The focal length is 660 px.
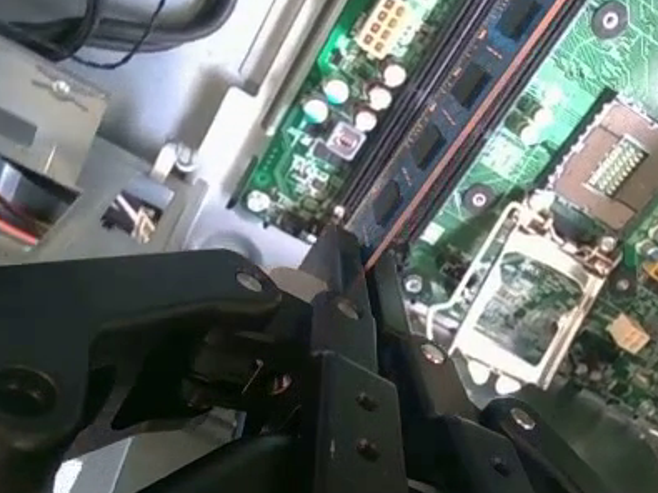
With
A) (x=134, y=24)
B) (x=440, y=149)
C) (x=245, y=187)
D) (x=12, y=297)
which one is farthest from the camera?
(x=245, y=187)

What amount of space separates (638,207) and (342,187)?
11.5 cm

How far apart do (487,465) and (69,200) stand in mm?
192

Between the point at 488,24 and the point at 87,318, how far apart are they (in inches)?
5.02

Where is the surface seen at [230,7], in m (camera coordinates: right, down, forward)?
(-0.034, -0.082, 0.231)

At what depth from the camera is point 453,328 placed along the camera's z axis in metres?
0.263

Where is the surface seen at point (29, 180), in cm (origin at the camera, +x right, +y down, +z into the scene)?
(-11.6, -2.5, 25.5)

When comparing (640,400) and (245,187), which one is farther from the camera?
(640,400)

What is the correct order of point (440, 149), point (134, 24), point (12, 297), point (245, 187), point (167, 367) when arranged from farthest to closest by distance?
point (245, 187)
point (134, 24)
point (440, 149)
point (167, 367)
point (12, 297)

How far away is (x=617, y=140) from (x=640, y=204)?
0.028m

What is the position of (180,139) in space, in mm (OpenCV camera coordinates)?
(-57, -41, 258)

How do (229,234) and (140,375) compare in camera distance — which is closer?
(140,375)

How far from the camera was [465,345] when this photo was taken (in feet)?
0.838

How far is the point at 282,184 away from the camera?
9.92 inches

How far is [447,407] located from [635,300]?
0.654 feet

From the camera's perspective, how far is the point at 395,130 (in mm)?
237

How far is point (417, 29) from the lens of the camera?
0.728 feet

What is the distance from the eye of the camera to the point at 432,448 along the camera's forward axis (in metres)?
0.096

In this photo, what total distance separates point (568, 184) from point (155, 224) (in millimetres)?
152

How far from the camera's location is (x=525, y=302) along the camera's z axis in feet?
0.906

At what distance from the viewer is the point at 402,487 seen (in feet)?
0.250

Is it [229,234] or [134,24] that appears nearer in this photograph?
[134,24]

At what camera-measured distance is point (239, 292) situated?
0.355ft
